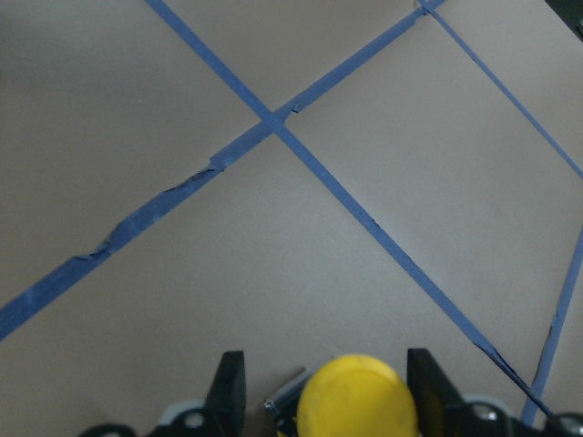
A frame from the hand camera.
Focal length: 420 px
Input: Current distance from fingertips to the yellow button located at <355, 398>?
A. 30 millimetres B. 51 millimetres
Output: A
